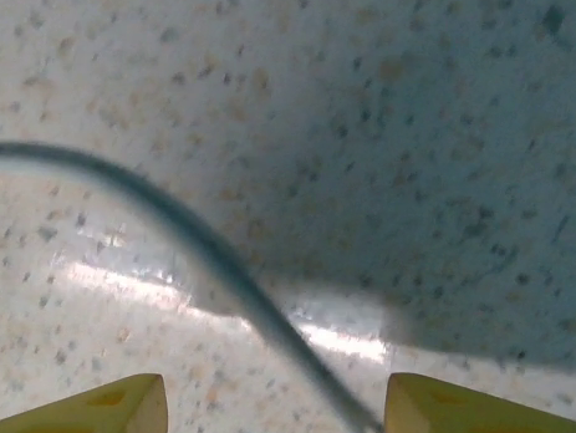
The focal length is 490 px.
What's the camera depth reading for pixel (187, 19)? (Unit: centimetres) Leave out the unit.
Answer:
9.1
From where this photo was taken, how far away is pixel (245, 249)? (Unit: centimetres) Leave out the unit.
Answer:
10.5
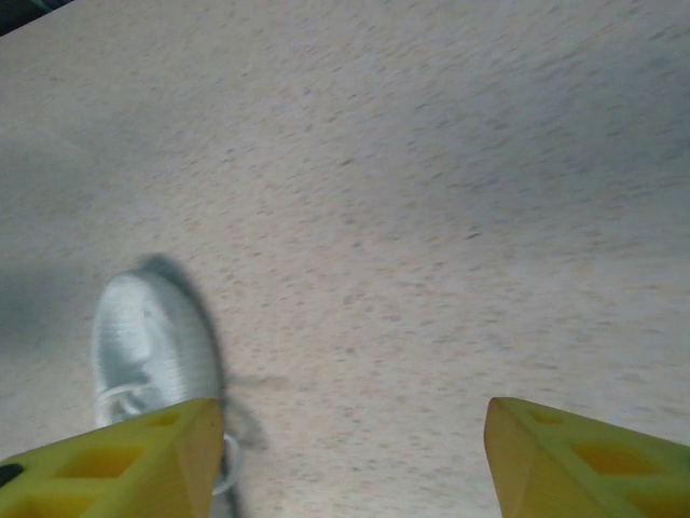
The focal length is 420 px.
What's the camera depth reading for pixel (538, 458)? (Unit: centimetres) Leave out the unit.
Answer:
6.9
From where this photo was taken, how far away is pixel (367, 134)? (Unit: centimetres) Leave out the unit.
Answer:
29.3
